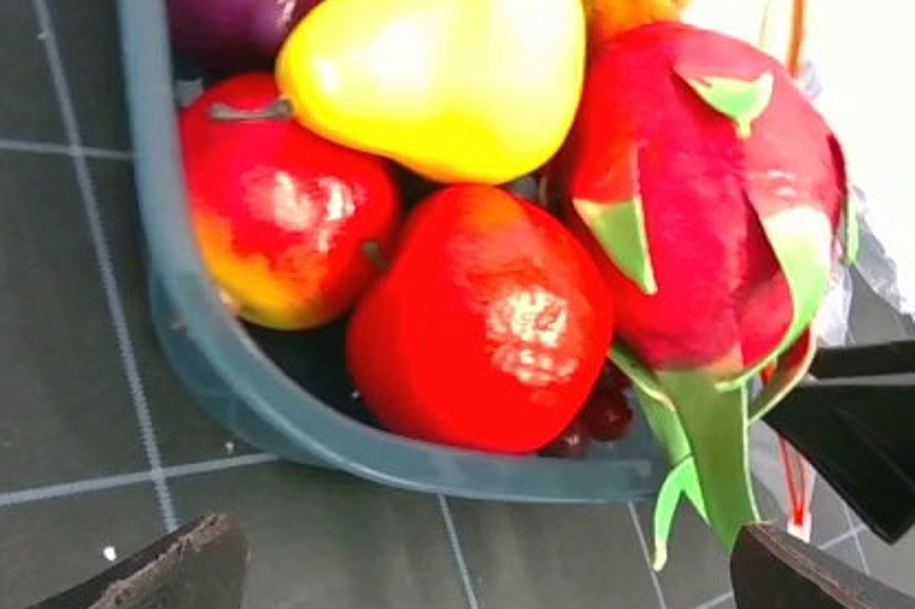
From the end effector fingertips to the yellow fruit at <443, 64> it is 13.0 centimetres.
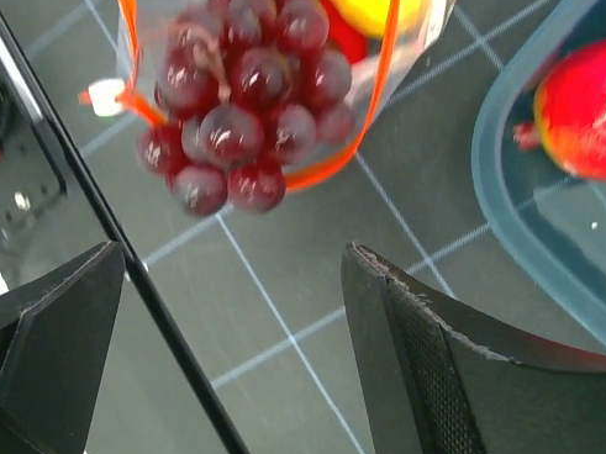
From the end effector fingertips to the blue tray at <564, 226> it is 25.6 centimetres.
